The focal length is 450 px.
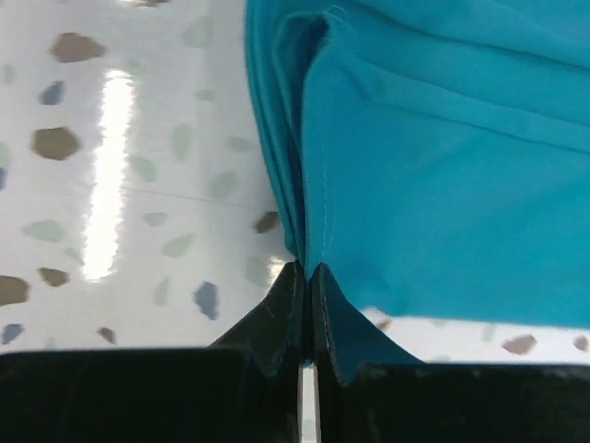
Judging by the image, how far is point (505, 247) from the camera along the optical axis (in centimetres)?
23.0

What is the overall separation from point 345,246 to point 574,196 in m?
0.13

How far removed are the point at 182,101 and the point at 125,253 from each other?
2.91 inches

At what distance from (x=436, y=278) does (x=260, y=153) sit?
110 mm

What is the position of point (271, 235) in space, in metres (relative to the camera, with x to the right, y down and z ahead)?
(-0.011, 0.007, 0.218)

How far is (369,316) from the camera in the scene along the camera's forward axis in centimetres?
23.3

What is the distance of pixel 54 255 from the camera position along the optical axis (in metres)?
0.20

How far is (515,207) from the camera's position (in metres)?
0.23

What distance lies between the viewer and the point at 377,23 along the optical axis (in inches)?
7.63

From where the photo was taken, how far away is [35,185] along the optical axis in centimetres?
19.7

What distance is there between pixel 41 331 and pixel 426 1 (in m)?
0.23

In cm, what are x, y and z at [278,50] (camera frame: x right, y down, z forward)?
(-0.6, -6.1, 16.0)

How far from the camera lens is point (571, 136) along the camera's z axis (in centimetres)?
21.9

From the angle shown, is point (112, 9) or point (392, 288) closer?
point (112, 9)

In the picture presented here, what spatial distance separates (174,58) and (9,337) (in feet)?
0.48

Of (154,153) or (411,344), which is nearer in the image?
(154,153)

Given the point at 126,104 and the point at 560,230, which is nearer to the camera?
the point at 126,104

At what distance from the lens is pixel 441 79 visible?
20.4 cm

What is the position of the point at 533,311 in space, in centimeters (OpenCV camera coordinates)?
(13.4, 5.0, 24.5)

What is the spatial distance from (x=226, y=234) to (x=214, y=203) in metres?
0.02

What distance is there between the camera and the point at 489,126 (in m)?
0.21
